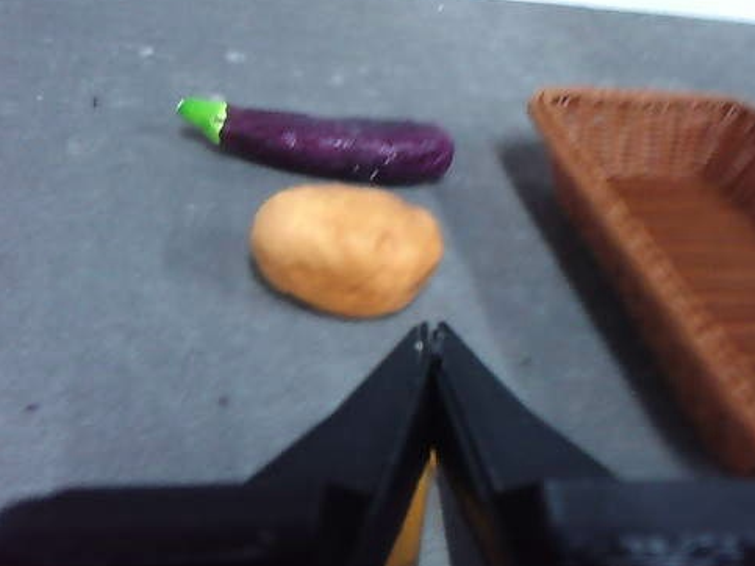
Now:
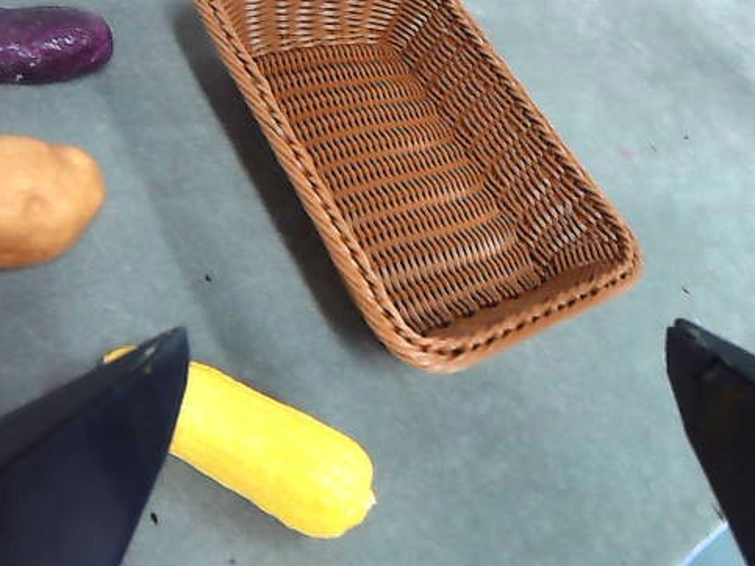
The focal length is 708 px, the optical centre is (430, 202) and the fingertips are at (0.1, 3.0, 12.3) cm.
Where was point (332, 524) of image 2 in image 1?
out of view
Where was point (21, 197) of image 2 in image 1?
[376, 232]
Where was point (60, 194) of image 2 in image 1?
[407, 238]
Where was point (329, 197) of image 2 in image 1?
[672, 268]
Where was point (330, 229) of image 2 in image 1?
[674, 302]
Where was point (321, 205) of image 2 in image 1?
[662, 279]
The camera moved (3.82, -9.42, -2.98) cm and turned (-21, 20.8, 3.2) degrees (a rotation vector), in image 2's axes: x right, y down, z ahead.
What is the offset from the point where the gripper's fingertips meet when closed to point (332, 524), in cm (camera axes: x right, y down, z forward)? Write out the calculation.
In image 1: out of view, so can't triangulate
Depth ≈ 30.8 cm
Right of the camera = (x − centre x) × depth ÷ focal length = (332 − 430) × 30.8 ÷ 708 = -4.3 cm
Down from the camera = (y − centre y) × depth ÷ focal length = (524 − 202) × 30.8 ÷ 708 = 14.0 cm
From the fingertips = (right, down, depth) − fingertips = (-4.3, 14.0, 30.8) − (0.1, 3.0, 12.3) = (-4.4, 11.0, 18.5) cm
Between the fingers? no
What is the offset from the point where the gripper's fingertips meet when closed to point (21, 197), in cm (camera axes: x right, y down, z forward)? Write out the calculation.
In image 1: (376, 232)
Lens distortion: small
Corrected for the turn = (376, 232) rotated by (21, -20.8, -3.2) degrees = (77, -38)
Shift in y = -38 − 197 = -235 px
Pixels from centre = -38 − 202 = -240 px
Depth = (focal length × move down − pixels from centre × move ahead) ÷ shift = (708 × (-9.42) − (-240) × (-2.98)) ÷ (-235) = (-6669.36 − 715.2) ÷ (-235) = -7384.56 ÷ (-235) = 31.4 cm
Right of the camera = (x − centre x) × depth ÷ focal length = (21 − 430) × 31.4 ÷ 708 = -18.1 cm
Down from the camera = (y − centre y) × depth ÷ focal length = (197 − 202) × 31.4 ÷ 708 = -0.2 cm
From the fingertips = (right, down, depth) − fingertips = (-18.1, -0.2, 31.4) − (0.1, 3.0, 12.3) = (-18.2, -3.2, 19.1) cm
Between the fingers? no
